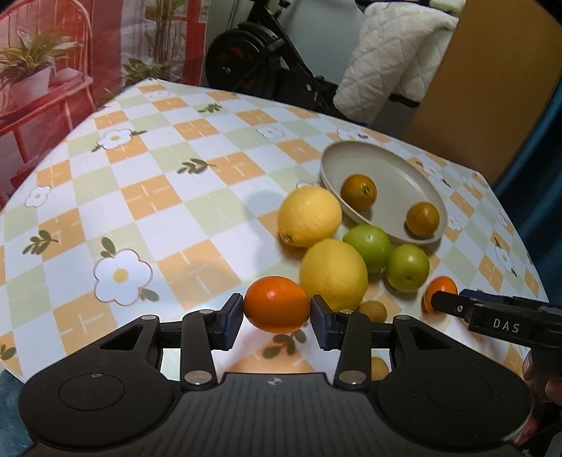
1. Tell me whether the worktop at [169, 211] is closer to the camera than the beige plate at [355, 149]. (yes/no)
Yes
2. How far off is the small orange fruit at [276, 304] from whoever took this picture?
~140 millimeters
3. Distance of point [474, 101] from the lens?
~466 millimeters
